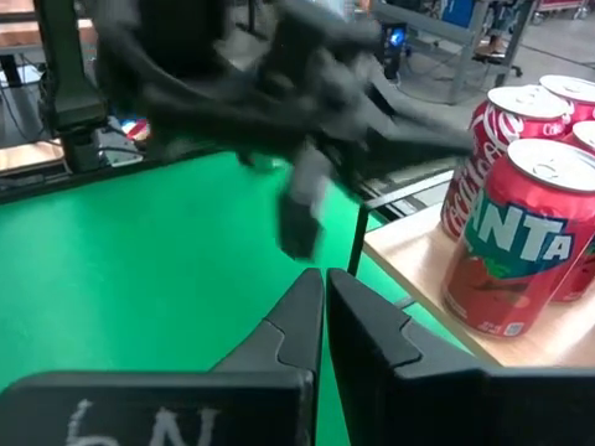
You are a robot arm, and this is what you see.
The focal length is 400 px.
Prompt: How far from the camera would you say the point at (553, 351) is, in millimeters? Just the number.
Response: 269

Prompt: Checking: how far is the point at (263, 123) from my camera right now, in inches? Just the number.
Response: 9.2

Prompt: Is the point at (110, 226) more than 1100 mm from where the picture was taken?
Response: no

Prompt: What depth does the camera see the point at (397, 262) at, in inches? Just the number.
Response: 12.9

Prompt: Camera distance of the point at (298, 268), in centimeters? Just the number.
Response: 52.1

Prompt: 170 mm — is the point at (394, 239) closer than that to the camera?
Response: no

